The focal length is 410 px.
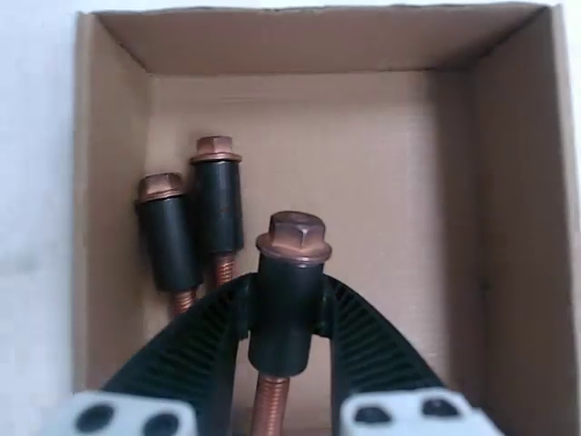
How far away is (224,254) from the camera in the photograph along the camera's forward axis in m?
0.169

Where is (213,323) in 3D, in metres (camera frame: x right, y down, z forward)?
(-0.022, 0.028, 0.108)

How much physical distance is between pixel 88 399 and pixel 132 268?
0.314ft

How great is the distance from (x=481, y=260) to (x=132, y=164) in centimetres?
15.5

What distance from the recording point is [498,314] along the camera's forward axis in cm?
17.5

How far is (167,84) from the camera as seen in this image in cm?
18.1

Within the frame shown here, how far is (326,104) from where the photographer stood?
184mm

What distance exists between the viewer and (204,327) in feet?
0.347

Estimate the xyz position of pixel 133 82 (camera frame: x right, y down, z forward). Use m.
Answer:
(-0.067, -0.055, 0.166)

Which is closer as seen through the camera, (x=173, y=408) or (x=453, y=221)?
(x=173, y=408)

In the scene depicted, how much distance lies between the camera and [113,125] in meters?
0.150

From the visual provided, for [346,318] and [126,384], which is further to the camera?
[346,318]

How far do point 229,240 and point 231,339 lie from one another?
6.2cm

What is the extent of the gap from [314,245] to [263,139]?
7.8cm

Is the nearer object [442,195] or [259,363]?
[259,363]

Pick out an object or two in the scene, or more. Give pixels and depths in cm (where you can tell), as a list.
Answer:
- sleeved bolt (290, 241): 11.8 cm
- cardboard box (508, 182)

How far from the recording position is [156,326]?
0.177 m

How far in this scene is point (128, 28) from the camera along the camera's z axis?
0.478ft
